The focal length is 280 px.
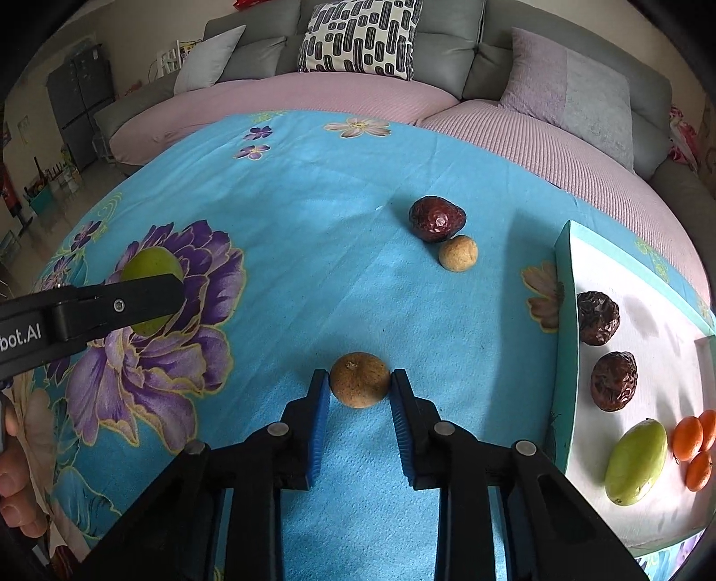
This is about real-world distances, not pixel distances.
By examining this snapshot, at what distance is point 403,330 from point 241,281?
101 mm

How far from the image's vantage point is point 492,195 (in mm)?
218

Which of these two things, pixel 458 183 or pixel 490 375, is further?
pixel 458 183

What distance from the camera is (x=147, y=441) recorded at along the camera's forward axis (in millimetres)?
101

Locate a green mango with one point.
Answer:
(635, 464)

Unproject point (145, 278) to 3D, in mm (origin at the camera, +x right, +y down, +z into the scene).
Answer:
(-89, -12, 90)

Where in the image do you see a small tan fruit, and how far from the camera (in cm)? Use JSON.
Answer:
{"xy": [457, 254], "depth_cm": 15.8}

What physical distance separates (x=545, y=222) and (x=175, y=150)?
475 millimetres

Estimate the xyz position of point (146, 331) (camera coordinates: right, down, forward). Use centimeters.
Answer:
(-13.3, 1.5, 13.6)

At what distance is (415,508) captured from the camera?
93 mm

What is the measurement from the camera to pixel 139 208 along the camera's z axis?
0.214 m

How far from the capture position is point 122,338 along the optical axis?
133mm

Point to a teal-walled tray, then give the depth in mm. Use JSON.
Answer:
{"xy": [564, 313], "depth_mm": 132}

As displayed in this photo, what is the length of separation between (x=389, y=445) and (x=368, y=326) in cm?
6.1

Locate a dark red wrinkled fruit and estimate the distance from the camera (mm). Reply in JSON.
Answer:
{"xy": [437, 219], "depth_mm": 167}

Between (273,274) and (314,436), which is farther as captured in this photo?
(273,274)

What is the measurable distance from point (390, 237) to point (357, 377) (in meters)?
0.109

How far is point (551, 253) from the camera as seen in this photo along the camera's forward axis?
18.1 cm

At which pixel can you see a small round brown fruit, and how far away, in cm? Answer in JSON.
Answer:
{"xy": [360, 389], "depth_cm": 10.9}

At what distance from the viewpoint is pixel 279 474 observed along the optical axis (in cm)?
6.5

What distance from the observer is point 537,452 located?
6.0 centimetres

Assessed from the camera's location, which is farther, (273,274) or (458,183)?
(458,183)
